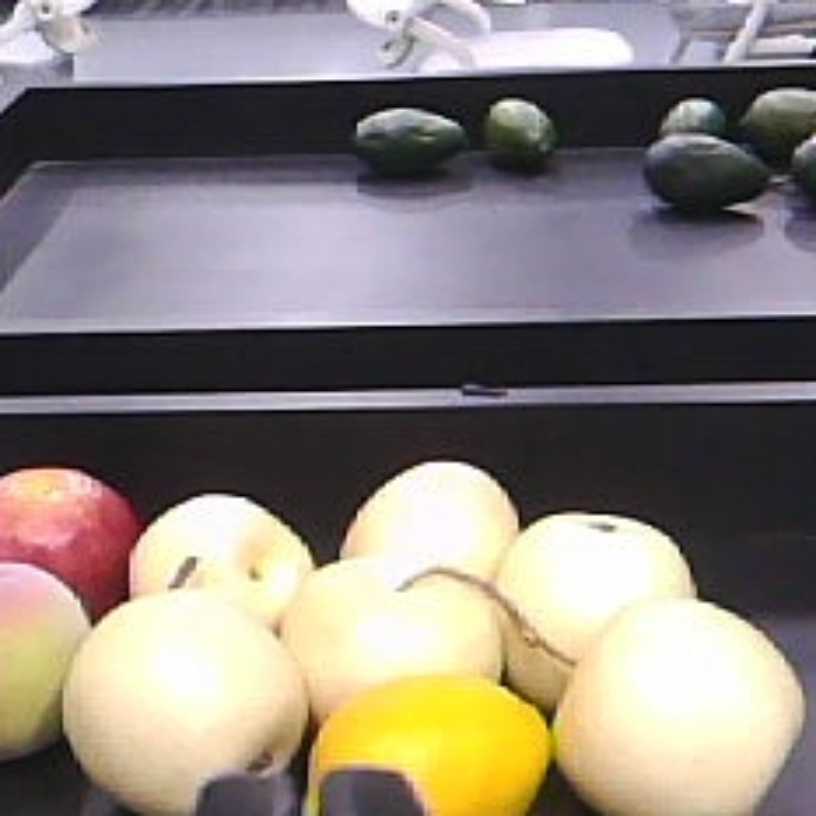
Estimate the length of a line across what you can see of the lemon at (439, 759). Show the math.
True span ≈ 7.5 cm
Opposite edges: (323, 726), (538, 788)
Apparent span = √((538 - 323)² + (788 - 726)²) = 224 px
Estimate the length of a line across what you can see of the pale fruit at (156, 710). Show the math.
True span ≈ 7.9 cm
Opposite edges: (78, 754), (277, 644)
Apparent span = √((277 - 78)² + (754 - 644)²) = 227 px
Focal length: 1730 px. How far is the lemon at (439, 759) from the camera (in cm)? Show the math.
Depth = focal length × true span / apparent span = 1730 × 7.5 / 224 = 57.9 cm
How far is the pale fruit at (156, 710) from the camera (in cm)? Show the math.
Depth = focal length × true span / apparent span = 1730 × 7.9 / 227 = 60.2 cm
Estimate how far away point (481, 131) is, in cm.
154.4
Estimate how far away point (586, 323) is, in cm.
89.4
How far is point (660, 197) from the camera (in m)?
1.355
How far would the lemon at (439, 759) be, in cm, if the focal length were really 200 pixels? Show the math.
Depth = focal length × true span / apparent span = 200 × 7.5 / 224 = 6.7 cm
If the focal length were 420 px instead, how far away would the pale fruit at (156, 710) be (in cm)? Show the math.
Depth = focal length × true span / apparent span = 420 × 7.9 / 227 = 14.6 cm
